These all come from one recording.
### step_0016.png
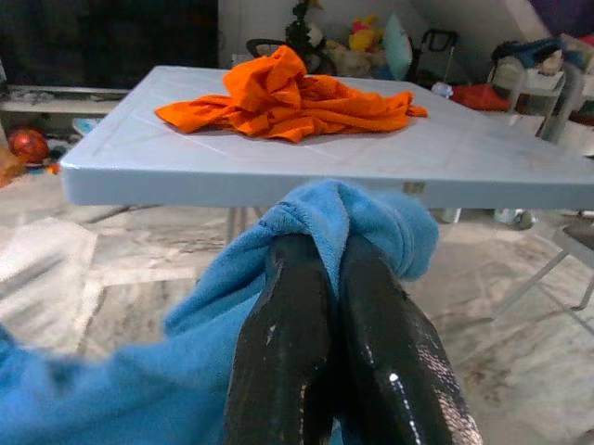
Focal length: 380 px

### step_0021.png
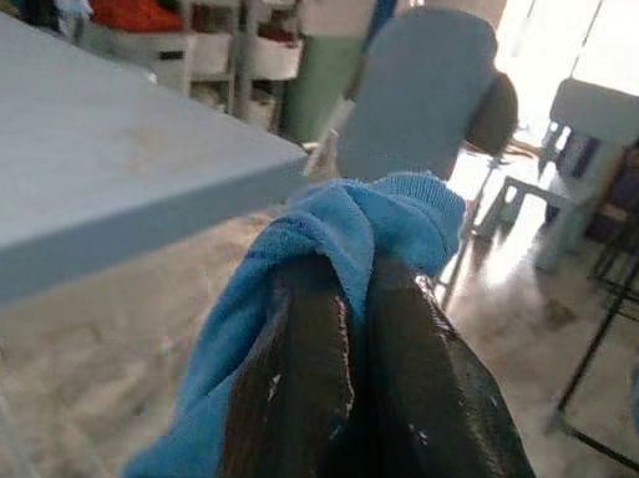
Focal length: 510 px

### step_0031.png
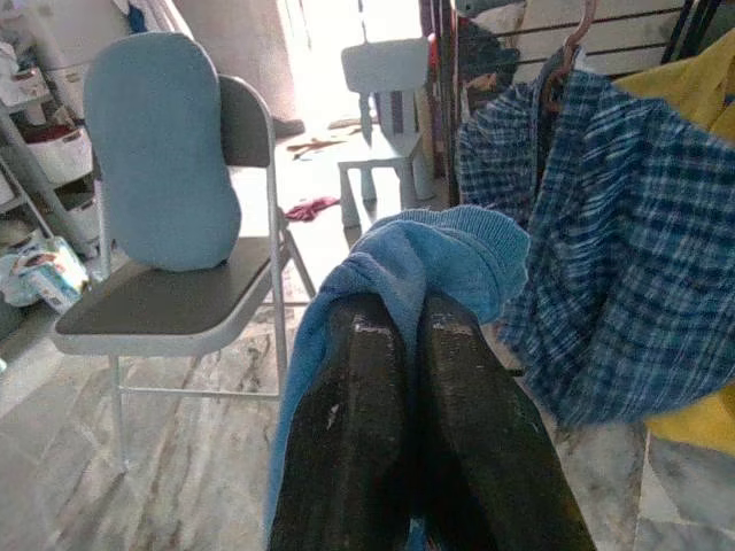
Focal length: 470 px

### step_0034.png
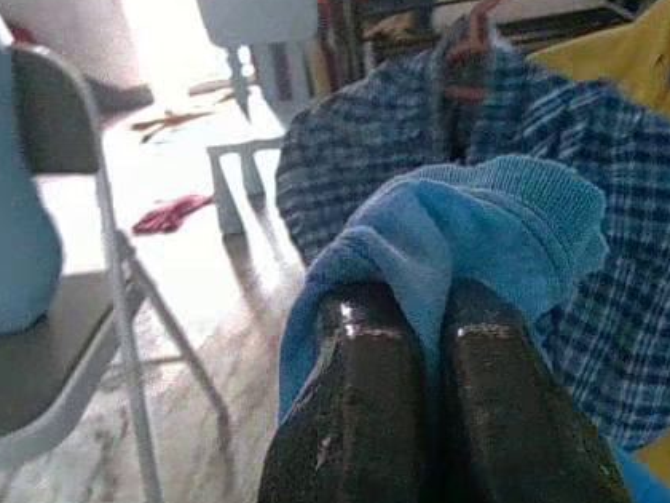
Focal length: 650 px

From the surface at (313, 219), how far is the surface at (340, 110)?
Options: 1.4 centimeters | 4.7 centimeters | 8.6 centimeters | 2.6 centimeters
8.6 centimeters
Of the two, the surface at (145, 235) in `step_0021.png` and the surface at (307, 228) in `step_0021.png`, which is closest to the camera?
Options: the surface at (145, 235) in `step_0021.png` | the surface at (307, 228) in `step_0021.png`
the surface at (307, 228) in `step_0021.png`
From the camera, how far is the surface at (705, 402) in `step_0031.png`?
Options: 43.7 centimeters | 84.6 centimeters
43.7 centimeters
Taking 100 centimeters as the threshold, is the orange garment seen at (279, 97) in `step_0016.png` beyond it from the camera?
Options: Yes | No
No
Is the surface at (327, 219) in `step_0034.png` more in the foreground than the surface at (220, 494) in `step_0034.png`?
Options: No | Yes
Yes
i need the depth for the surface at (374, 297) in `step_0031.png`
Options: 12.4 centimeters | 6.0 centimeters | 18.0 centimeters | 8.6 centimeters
8.6 centimeters
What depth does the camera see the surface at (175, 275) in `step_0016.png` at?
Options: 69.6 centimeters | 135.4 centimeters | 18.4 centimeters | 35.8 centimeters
135.4 centimeters
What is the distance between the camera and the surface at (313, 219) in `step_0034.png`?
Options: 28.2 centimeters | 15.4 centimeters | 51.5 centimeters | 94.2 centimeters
51.5 centimeters
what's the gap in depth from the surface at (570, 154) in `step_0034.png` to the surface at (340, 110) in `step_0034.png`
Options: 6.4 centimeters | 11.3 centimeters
11.3 centimeters
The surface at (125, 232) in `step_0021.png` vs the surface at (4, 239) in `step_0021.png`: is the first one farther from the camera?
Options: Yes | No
Yes
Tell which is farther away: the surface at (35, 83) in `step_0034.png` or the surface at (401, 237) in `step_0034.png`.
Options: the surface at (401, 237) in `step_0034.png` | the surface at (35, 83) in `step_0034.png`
the surface at (35, 83) in `step_0034.png`
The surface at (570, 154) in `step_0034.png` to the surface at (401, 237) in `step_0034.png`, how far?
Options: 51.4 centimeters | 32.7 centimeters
32.7 centimeters
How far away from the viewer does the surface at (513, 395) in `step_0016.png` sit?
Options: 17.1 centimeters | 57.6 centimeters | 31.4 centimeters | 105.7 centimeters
105.7 centimeters
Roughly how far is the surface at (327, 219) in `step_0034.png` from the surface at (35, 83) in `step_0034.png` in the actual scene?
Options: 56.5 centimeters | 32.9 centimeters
56.5 centimeters
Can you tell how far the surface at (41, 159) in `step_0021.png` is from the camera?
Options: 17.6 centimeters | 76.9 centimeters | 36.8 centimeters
36.8 centimeters
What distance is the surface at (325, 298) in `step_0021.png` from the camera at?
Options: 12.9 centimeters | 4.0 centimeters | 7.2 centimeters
7.2 centimeters
